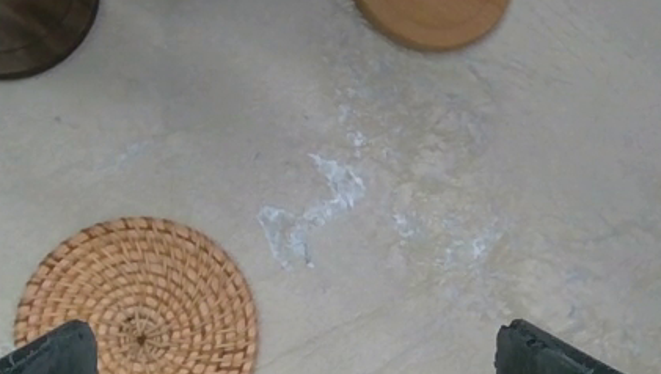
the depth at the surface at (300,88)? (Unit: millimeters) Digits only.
342

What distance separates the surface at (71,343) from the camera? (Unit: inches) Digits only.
5.1

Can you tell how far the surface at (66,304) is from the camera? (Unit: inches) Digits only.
11.6

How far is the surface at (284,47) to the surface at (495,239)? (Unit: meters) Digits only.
0.143

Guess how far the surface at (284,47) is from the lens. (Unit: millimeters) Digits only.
344

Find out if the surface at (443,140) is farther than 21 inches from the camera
Nope.

